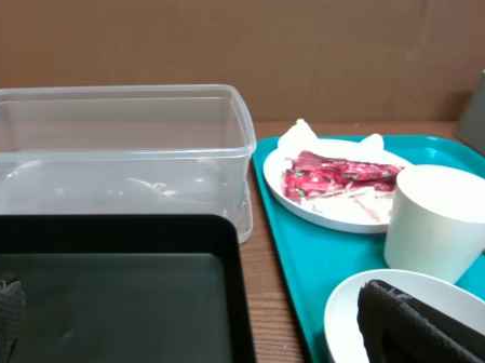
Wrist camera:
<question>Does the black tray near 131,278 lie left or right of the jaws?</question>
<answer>left</answer>
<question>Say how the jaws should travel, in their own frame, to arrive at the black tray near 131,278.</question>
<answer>left: 5.5 centimeters, then down: 15.1 centimeters, then forward: 16.7 centimeters</answer>
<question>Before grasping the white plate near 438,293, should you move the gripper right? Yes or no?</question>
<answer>yes</answer>
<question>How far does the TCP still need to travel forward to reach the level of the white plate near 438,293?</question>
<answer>roughly 10.8 centimeters</answer>
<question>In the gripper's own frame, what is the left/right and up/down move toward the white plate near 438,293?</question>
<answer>right: 17.0 centimeters, then down: 11.1 centimeters</answer>
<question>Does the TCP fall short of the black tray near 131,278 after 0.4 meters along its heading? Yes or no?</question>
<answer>no</answer>
